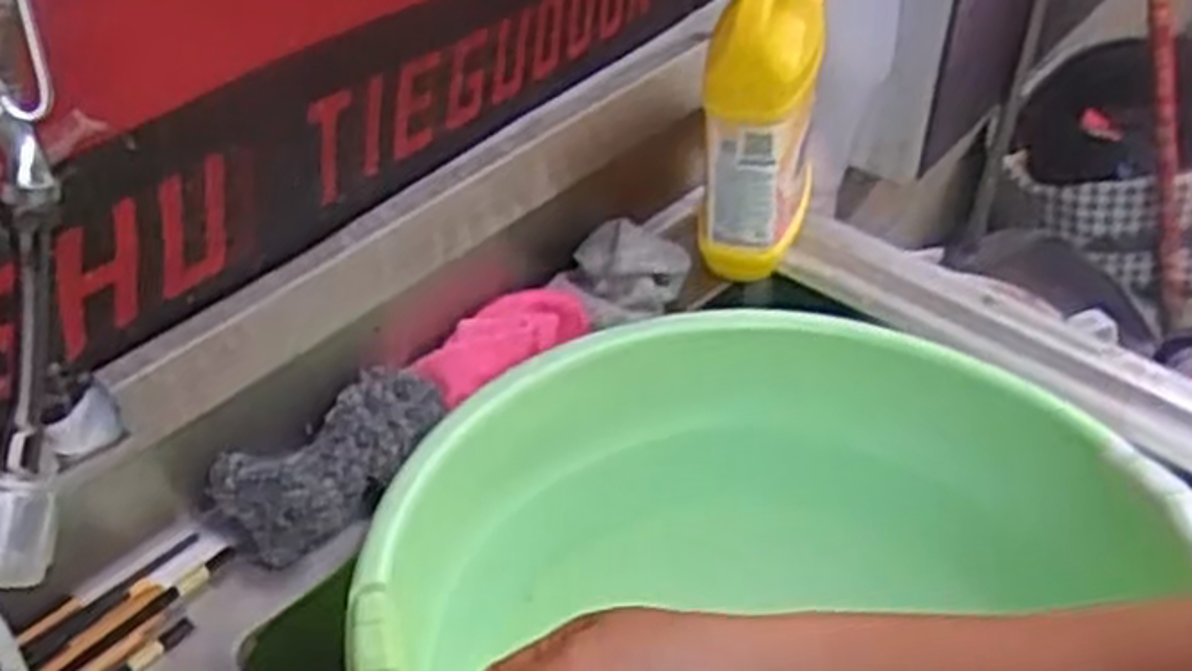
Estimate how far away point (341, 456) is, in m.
0.784
